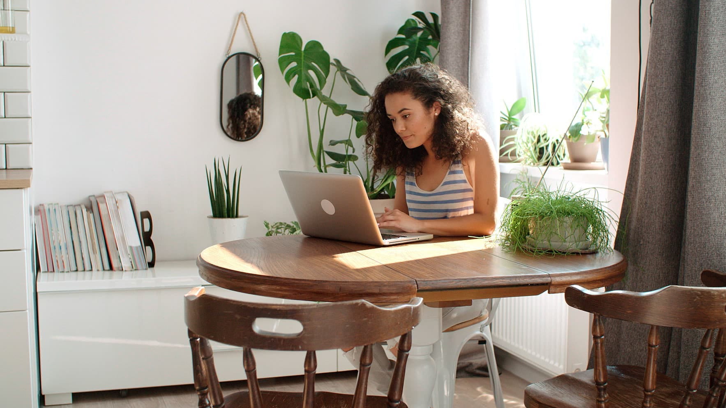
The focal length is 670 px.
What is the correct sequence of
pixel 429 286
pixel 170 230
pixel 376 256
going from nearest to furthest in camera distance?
pixel 429 286
pixel 376 256
pixel 170 230

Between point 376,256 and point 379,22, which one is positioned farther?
point 379,22

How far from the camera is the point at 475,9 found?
311 centimetres

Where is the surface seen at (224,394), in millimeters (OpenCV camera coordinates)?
(-600, 826, 2913)

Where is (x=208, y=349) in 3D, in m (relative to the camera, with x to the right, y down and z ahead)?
(-0.29, 0.27, 1.27)

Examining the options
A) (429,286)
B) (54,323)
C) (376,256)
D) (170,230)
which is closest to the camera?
(429,286)

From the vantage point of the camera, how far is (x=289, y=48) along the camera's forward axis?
3.19m

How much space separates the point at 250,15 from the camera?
131 inches

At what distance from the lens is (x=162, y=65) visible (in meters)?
3.22

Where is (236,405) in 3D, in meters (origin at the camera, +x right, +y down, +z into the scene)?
(-0.28, 0.45, 1.51)

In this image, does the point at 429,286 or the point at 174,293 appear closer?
the point at 429,286

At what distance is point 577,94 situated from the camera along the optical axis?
304cm

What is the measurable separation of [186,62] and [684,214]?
2.36 metres

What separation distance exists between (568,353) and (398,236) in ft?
3.38

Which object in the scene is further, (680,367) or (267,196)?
(267,196)

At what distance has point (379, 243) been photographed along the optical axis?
6.11 ft

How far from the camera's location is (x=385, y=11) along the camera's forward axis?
3538mm

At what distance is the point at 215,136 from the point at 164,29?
0.56m

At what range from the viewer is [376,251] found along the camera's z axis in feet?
5.90

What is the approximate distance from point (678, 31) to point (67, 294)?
2432mm

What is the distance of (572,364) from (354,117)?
5.04ft

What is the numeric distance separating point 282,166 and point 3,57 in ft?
4.36

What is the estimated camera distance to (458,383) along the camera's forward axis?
3017 millimetres
